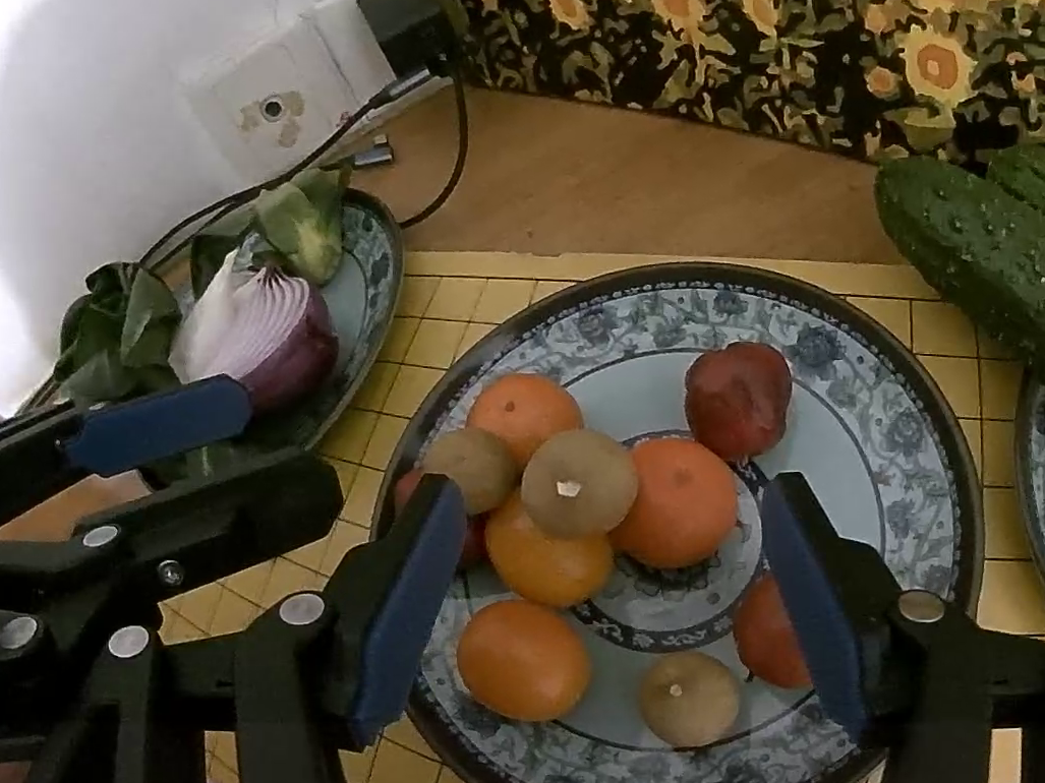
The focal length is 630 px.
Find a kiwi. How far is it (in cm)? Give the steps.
Location: (577, 487)
Endpoints: (521, 490), (636, 474)
Size in the image = sqrt((636 - 521)^2 + (490 - 474)^2) = 116 px
Actual size ≈ 2.6 cm
Distance = focal length * actual size / size in the image = 630 * 2.6 / 116 = 14.1 cm
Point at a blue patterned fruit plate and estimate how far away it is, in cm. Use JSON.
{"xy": [877, 441], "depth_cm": 16.7}
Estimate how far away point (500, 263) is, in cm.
25.8
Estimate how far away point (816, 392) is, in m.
0.182
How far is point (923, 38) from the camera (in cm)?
18.6
